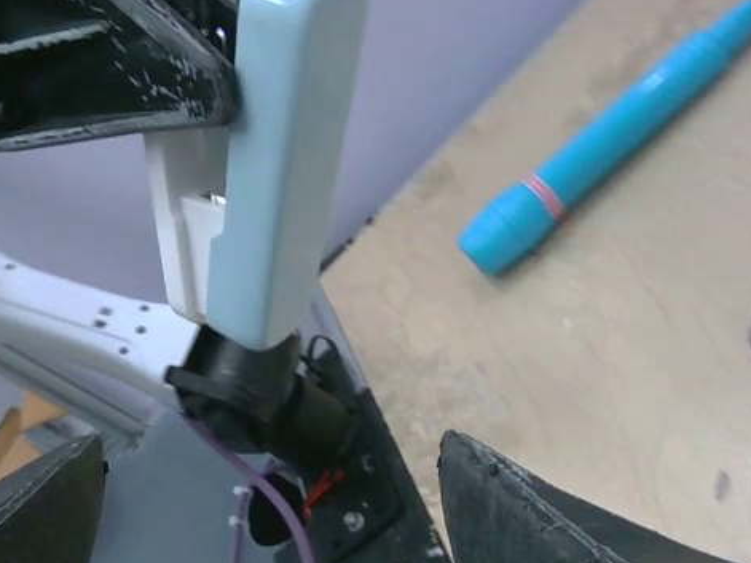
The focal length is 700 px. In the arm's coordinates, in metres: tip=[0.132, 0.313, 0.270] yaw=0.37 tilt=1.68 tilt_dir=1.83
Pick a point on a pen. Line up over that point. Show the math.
Pen: at (613, 129)
Going straight down, the gripper lands: below the picture
Offset right in the picture ≈ 0.124 m
Offset up in the picture ≈ 0.353 m
Picture right, in the arm's axes = (cos(yaw), sin(yaw)) = (cos(0.37), sin(0.37)) = (0.932, 0.362)
Picture up, in the arm's axes = (-sin(yaw), cos(yaw)) = (-0.362, 0.932)
Move = offset right · picture right + offset up · picture up = 0.124 · (0.932, 0.362) + 0.353 · (-0.362, 0.932) = (-0.012, 0.374) m
New position = tip + move = (0.132, 0.313) + (-0.012, 0.374) = (0.120, 0.687) m
Length of the move = √((-0.012)² + 0.374²) = 0.374 m
Lined up before moving (within 0.02 m)? 0.374 ≥ 0.02, so no
